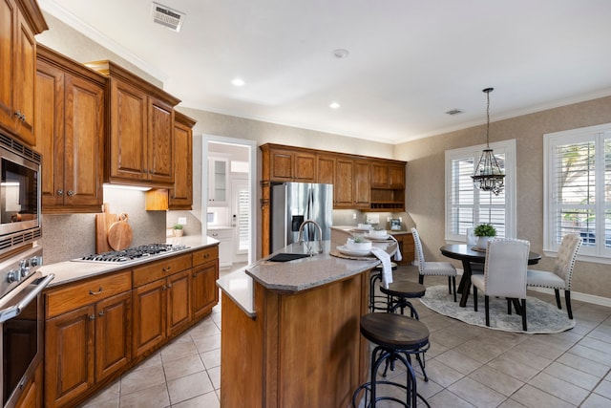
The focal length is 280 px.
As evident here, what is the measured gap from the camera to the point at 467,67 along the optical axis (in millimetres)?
3227

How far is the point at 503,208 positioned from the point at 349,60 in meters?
3.83

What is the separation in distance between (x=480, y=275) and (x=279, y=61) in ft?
11.9

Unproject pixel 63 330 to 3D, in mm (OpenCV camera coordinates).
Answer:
(-1533, 798, 1769)

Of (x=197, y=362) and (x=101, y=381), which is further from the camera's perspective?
(x=197, y=362)

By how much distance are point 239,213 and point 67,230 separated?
14.2ft

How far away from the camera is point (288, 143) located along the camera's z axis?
5.39m

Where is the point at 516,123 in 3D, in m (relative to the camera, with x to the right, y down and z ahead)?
(3.56, -1.35, 4.70)

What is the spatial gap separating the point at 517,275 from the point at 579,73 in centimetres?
257

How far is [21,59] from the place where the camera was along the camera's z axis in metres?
1.34

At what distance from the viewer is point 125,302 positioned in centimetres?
220

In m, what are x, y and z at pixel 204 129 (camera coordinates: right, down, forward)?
(-1.61, -1.19, 4.46)

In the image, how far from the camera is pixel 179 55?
301cm

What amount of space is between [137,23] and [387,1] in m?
2.13

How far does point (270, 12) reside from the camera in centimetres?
233

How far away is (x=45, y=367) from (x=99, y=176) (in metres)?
1.35

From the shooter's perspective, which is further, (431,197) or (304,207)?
(431,197)

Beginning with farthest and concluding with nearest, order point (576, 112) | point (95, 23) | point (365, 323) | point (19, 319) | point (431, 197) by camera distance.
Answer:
point (431, 197) > point (576, 112) > point (95, 23) > point (365, 323) > point (19, 319)

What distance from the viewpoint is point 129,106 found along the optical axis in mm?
2486

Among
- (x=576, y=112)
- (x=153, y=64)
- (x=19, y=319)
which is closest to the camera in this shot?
(x=19, y=319)

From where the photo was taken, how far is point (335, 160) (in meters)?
5.56

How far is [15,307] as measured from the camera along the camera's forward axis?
102cm

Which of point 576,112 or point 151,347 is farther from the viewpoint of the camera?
point 576,112
